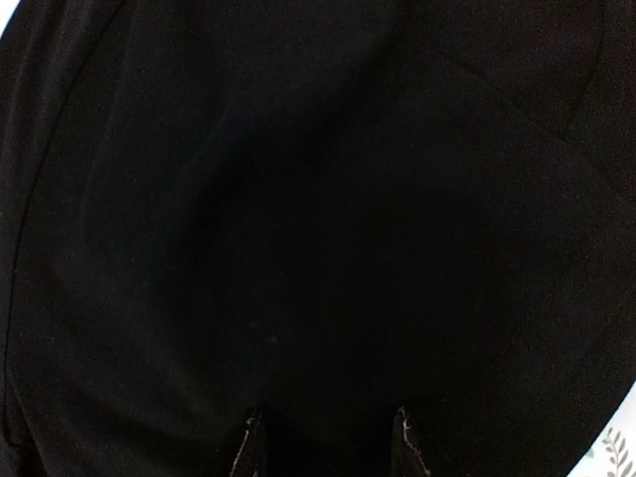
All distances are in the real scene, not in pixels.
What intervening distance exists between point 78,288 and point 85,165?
0.043 m

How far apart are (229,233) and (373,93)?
56 millimetres

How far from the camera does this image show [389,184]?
9.4 centimetres

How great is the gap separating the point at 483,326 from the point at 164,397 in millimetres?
97

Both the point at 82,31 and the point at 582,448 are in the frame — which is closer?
the point at 582,448

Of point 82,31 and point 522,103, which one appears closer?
point 522,103

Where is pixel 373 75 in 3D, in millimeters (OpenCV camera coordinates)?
(16, -46, 94)

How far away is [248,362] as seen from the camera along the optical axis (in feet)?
0.320

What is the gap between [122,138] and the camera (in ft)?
0.346

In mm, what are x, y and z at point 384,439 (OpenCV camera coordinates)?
(19, 58, 93)

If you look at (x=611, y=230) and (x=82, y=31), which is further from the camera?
(x=82, y=31)

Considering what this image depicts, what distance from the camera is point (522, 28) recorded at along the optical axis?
8.7 cm

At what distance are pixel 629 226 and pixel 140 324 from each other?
15.4 cm

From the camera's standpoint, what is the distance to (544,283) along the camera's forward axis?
0.087m

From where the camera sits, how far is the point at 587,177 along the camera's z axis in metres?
0.085

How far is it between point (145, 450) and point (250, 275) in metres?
0.074

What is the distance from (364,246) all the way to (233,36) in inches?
3.02

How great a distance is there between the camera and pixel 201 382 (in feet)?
0.322

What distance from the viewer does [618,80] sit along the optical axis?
8.2cm

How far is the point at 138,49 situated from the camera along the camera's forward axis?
0.349 ft

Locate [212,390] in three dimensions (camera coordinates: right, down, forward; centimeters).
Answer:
(-3.1, 4.5, 9.8)
